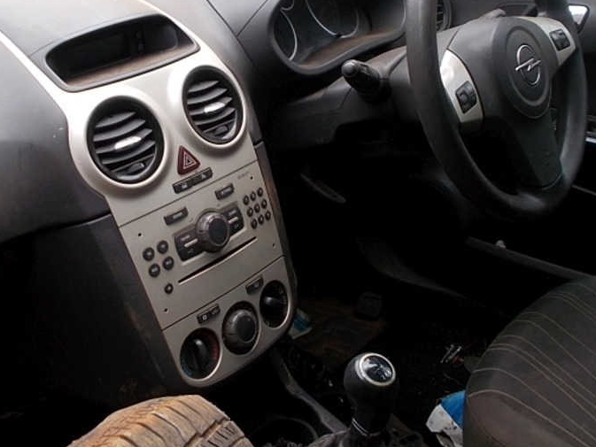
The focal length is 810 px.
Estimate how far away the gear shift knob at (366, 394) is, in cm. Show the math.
Edges: (370, 352), (370, 435)
True span ≈ 8.0 cm
Apparent span = 435 − 352 = 83 px
Depth = focal length × true span ÷ apparent span = 810 × 8.0 ÷ 83 = 78.1 cm
